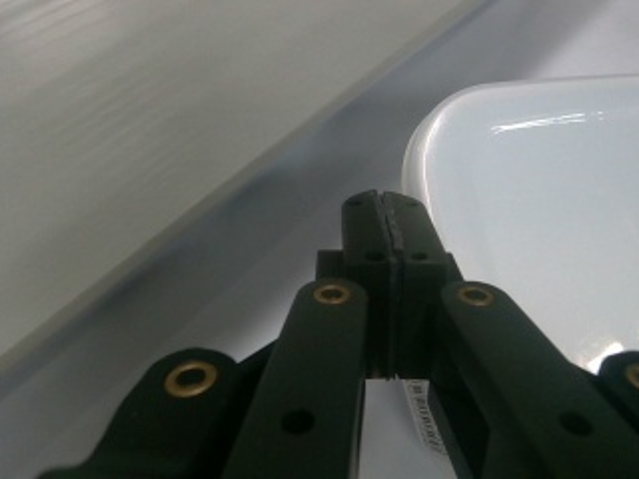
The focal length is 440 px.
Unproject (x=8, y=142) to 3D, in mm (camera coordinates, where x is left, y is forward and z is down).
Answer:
(98, 144, -31)

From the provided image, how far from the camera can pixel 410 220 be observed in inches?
3.99

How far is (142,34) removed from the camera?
16.3 centimetres

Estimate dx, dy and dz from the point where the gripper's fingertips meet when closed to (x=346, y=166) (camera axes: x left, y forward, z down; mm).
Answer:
(2, 62, -24)

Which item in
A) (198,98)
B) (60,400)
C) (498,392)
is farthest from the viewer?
(198,98)

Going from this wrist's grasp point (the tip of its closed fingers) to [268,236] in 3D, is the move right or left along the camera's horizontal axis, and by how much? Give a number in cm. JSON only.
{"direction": "left", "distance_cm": 3.0}

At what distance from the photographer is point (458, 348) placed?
0.068m

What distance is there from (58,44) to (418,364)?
0.162 meters

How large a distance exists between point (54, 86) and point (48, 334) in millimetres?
83

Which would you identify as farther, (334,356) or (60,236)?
(60,236)

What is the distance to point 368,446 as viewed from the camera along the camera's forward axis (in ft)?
0.453

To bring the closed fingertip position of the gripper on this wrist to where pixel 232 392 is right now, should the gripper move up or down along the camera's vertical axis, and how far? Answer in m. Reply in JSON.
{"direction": "down", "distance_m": 0.026}

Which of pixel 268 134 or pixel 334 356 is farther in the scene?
pixel 268 134

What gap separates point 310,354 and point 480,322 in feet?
0.093

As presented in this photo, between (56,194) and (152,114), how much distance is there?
40mm

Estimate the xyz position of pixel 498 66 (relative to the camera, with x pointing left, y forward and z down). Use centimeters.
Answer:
(-8.3, 19.5, -8.0)

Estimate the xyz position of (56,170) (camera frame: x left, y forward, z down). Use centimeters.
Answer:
(8.3, 14.3, -2.2)

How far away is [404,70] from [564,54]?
8.5 cm

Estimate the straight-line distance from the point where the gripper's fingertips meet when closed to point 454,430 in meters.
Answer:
0.052

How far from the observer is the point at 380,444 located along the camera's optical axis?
0.139 m

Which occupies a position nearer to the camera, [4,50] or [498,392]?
[498,392]

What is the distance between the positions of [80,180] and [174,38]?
0.208 ft

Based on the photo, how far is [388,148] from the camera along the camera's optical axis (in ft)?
0.572

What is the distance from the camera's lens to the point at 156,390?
0.197 ft

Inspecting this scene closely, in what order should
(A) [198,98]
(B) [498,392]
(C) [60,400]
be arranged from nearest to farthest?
1. (B) [498,392]
2. (C) [60,400]
3. (A) [198,98]

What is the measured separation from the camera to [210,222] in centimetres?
15.8

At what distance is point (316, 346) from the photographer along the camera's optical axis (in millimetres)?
66
